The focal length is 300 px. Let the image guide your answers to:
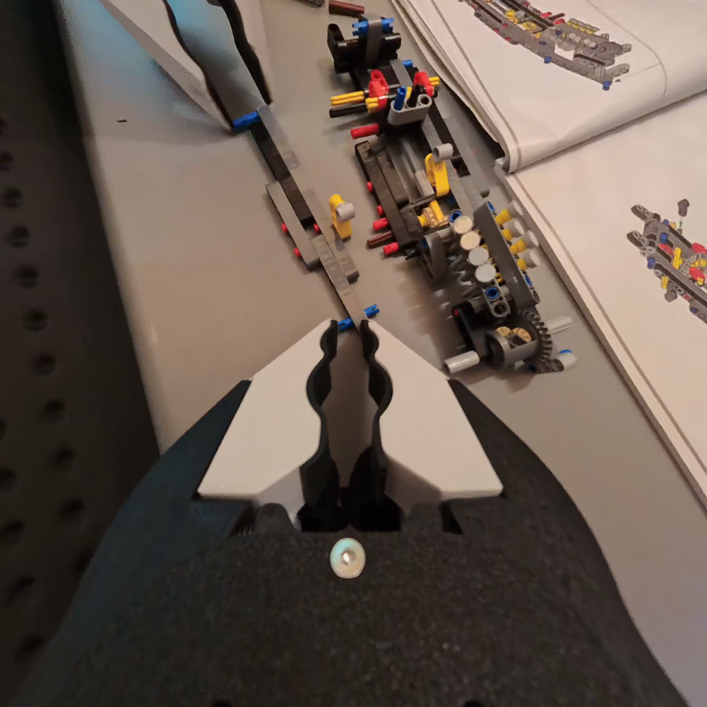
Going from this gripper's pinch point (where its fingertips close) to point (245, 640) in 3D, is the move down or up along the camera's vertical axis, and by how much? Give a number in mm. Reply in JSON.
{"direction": "down", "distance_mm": 55}

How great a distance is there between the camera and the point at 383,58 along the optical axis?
0.182 meters

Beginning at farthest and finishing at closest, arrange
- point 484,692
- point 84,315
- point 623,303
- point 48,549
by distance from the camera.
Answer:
point 623,303 → point 84,315 → point 48,549 → point 484,692

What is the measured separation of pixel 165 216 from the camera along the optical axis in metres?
0.168

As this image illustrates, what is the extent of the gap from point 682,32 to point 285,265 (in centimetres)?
27.0

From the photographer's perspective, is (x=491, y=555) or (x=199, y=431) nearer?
(x=491, y=555)

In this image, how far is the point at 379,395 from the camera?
106 mm

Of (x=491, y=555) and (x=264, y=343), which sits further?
(x=264, y=343)

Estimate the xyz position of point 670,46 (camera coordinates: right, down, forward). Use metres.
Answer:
(0.185, -0.179, 0.173)

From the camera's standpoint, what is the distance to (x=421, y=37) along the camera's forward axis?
19.7 centimetres

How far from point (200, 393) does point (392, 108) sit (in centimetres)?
17.9

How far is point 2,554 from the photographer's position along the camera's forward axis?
4.67 inches

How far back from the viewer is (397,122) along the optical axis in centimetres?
16.1

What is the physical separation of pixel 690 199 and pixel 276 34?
0.277m

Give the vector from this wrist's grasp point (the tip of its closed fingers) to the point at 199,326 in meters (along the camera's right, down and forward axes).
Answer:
(-0.081, 0.001, 0.006)

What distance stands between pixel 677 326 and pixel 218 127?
28.9cm

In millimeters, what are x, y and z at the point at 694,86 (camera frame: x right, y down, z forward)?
(206, -161, 179)

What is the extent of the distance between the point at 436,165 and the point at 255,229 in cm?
10.8

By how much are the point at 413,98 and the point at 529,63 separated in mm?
91

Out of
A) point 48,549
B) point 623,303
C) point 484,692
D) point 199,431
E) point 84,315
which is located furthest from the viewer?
point 623,303

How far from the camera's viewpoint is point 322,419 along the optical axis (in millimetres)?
81

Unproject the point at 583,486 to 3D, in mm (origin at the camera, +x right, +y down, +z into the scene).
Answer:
(118, 68, 152)

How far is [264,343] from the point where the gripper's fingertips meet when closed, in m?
0.048

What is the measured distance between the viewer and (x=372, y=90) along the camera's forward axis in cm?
16.0

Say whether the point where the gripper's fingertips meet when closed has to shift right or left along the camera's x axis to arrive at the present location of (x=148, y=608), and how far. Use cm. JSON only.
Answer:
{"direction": "left", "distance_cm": 3.0}

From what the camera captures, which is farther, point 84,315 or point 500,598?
point 84,315

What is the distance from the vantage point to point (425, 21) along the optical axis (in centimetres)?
18.7
